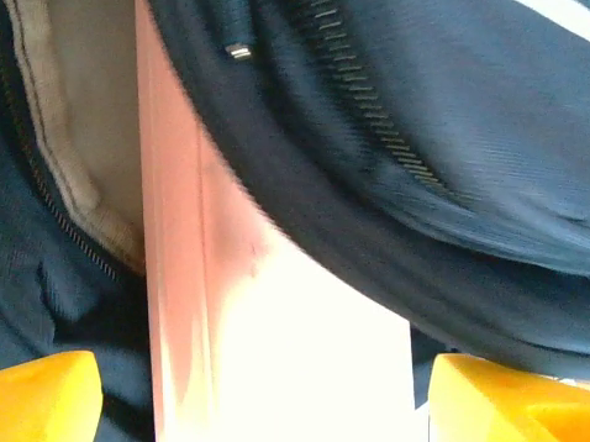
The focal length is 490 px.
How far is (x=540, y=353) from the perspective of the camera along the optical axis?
85 mm

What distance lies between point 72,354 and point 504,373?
7.5 centimetres

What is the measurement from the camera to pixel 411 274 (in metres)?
0.08

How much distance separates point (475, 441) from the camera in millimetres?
80

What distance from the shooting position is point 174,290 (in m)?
0.10

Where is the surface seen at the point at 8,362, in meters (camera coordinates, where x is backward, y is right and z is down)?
(-0.116, -0.071, 0.035)

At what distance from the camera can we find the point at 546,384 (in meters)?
0.08

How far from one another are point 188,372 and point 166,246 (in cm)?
2.7

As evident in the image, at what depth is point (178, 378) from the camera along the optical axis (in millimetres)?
101

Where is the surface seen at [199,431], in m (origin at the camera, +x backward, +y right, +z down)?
(-0.103, -0.020, 0.044)

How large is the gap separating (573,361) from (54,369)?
0.09m

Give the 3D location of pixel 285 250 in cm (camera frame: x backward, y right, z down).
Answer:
(-10.5, -0.2, 0.6)

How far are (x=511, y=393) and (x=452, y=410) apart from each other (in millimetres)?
14

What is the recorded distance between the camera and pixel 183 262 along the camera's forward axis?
0.10m

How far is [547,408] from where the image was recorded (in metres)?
0.07

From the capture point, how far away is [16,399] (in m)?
0.07

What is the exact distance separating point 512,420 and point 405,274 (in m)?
0.03
